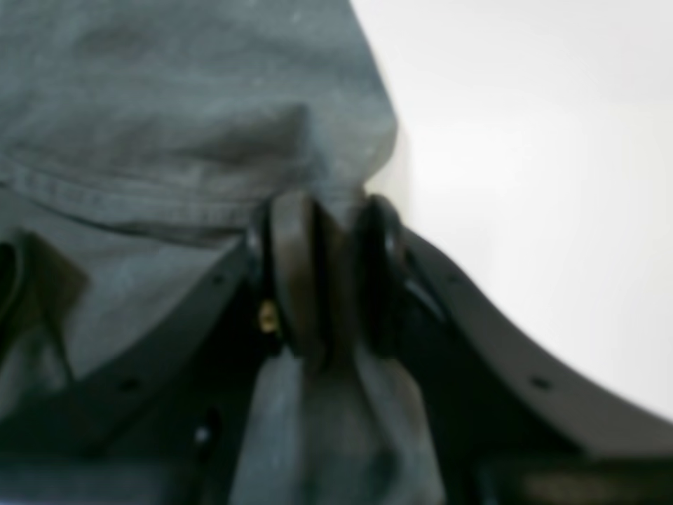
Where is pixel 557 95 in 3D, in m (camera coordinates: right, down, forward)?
(0.065, -0.047, 0.113)

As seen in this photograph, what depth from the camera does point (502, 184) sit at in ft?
0.372

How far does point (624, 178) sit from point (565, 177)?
18 millimetres

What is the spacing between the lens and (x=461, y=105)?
113 mm

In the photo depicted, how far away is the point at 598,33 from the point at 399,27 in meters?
0.059

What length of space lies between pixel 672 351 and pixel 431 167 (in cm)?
9.1

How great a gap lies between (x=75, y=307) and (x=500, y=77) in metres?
0.145

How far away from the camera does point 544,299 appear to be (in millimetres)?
113

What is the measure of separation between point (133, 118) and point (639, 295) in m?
0.160

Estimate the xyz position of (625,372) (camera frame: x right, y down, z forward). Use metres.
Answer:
(0.086, 0.036, 0.113)

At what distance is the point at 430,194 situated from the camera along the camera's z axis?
0.114 m

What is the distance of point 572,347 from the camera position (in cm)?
11.3

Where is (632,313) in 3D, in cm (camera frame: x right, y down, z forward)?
(8.8, 1.8, 11.3)

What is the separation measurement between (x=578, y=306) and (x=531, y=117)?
5.8cm

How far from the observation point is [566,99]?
0.369 feet

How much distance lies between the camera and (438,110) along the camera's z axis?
0.113m

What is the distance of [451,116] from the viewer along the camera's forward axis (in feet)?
0.371

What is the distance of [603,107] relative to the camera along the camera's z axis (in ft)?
0.369
